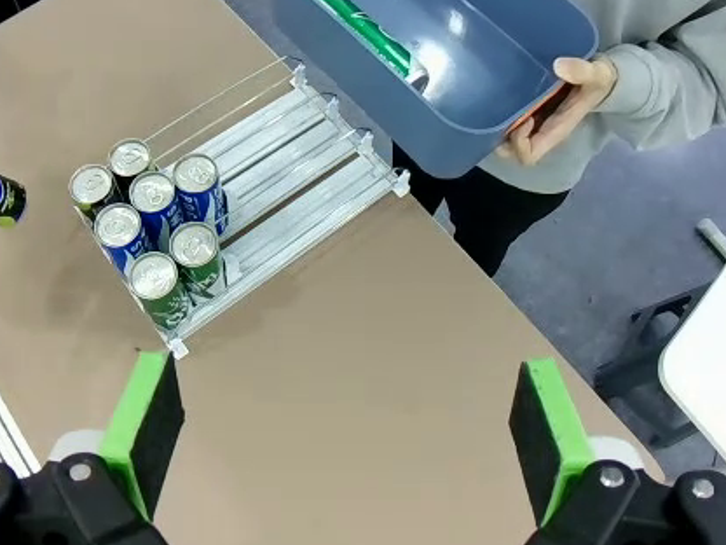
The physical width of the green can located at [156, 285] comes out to 4.8 cm.
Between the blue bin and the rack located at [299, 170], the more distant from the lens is the rack.
